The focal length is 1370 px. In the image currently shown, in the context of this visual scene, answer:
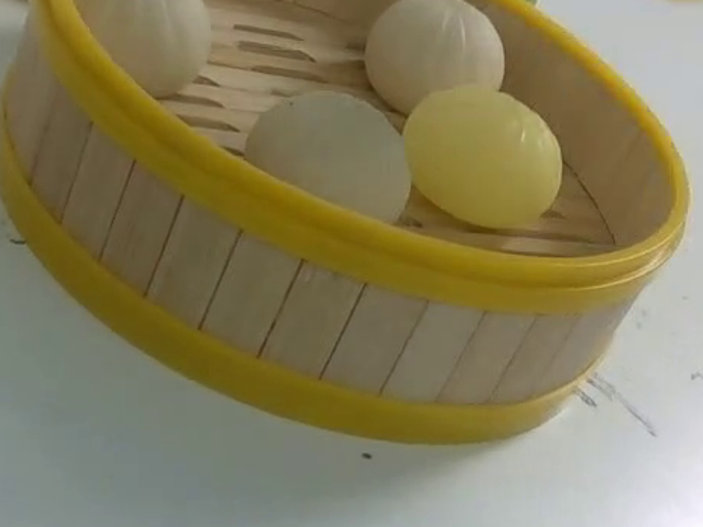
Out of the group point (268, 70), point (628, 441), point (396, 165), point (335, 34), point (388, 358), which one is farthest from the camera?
point (335, 34)

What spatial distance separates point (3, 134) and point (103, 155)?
67mm

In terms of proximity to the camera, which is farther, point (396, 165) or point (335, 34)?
point (335, 34)

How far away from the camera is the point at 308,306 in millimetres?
367

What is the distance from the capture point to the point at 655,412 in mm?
466

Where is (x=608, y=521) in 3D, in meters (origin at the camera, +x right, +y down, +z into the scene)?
(0.076, 0.077, 0.408)

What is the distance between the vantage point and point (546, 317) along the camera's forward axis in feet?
1.274

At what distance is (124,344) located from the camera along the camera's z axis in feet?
1.263

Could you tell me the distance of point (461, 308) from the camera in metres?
0.372

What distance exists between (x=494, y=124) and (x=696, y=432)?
0.124 metres

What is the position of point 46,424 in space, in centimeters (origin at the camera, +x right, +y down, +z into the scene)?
(-7.9, 4.1, 34.6)

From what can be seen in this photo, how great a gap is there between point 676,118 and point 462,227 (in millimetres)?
272

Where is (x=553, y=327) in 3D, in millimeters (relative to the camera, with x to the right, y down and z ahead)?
(57, 19, 394)

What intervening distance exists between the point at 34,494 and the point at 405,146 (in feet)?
0.527

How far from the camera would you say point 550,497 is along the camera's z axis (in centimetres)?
40.6

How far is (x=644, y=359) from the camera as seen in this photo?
491 millimetres

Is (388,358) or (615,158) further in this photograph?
(615,158)

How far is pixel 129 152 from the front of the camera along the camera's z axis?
0.364m

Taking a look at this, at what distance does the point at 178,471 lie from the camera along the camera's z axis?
1.152ft

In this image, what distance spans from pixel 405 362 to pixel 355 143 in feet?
0.220

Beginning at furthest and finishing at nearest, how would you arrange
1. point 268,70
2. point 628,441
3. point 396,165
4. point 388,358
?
point 268,70 > point 628,441 > point 396,165 > point 388,358

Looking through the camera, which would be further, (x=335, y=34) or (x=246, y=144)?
(x=335, y=34)

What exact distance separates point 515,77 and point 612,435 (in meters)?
0.156
